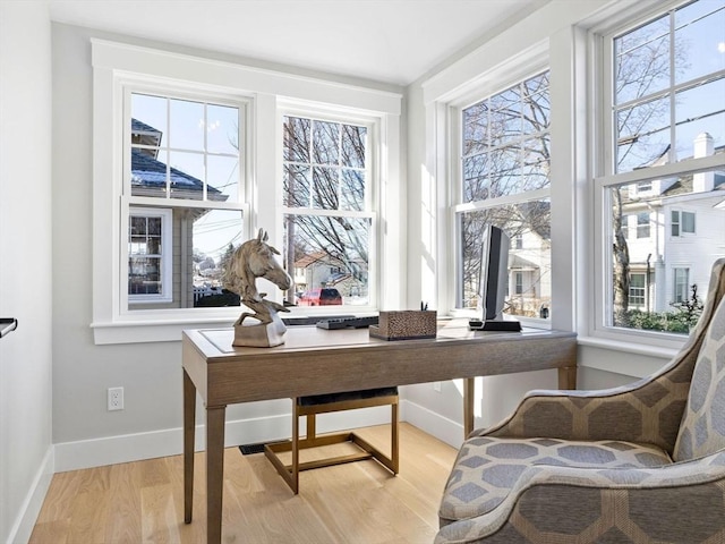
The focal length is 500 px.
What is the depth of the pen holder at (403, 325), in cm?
187.0
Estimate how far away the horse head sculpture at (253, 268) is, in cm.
165.2
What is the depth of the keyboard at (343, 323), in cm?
218.4
